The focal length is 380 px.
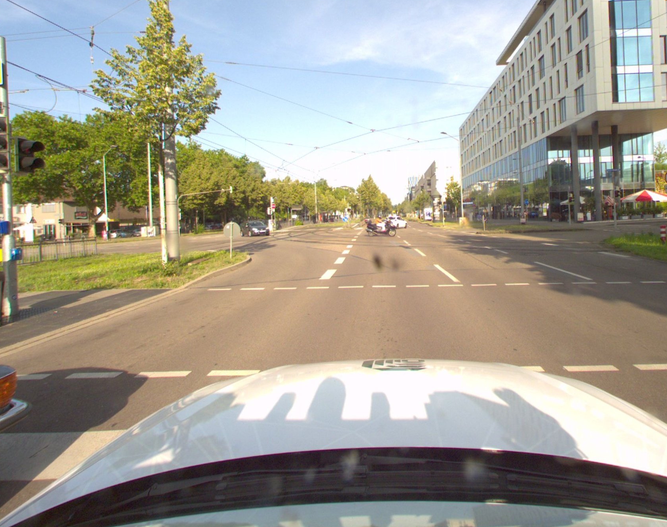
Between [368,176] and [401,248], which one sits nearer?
[401,248]

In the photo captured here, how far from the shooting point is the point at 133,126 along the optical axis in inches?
401

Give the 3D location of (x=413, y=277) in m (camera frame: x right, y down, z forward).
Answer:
(1.93, 0.33, 8.98)

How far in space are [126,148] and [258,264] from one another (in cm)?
4509

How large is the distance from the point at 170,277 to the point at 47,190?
51717mm

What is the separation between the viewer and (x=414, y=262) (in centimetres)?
1153

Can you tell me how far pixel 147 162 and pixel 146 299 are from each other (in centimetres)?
5069

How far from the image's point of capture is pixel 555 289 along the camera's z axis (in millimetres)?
7020

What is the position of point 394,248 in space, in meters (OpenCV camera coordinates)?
(2.72, -0.65, 16.60)

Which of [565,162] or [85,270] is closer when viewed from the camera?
[85,270]

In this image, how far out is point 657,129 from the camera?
4016 centimetres

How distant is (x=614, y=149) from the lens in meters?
37.8

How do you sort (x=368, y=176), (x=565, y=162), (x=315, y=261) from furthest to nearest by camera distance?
1. (x=368, y=176)
2. (x=565, y=162)
3. (x=315, y=261)

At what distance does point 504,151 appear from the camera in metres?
61.1

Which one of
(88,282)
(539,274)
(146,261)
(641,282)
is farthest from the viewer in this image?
(146,261)

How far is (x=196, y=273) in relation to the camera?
35.0 ft

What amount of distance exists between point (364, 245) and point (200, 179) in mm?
47576

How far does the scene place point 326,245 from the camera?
20.5 m

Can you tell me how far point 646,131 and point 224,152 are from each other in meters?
71.3

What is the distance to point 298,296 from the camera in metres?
7.63

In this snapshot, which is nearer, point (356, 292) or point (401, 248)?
point (356, 292)

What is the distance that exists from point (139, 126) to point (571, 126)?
4399 cm

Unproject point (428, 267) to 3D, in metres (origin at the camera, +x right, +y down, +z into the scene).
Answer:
(2.70, 0.12, 10.54)
